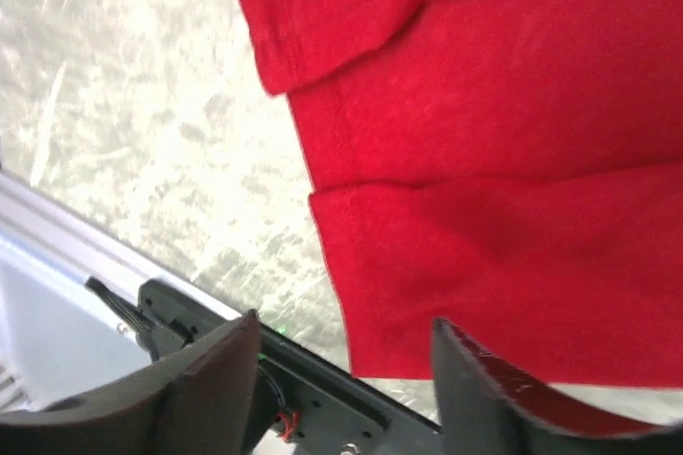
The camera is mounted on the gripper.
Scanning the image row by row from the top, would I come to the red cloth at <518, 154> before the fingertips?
Yes.

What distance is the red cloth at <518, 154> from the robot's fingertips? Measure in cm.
Around 10.7 centimeters to the red cloth at <518, 154>.

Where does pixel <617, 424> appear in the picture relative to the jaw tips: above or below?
In the picture, pixel <617, 424> is below the jaw tips.

